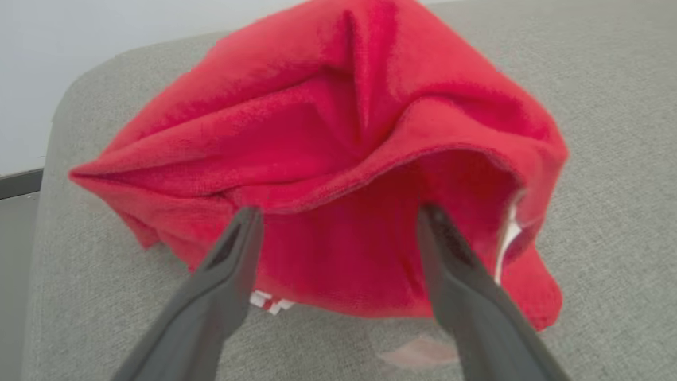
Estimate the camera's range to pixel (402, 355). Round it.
17 centimetres or so.

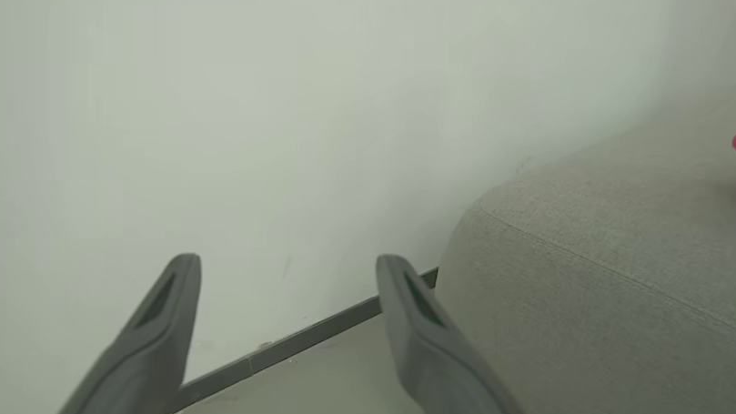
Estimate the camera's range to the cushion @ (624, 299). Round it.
46 centimetres or so.

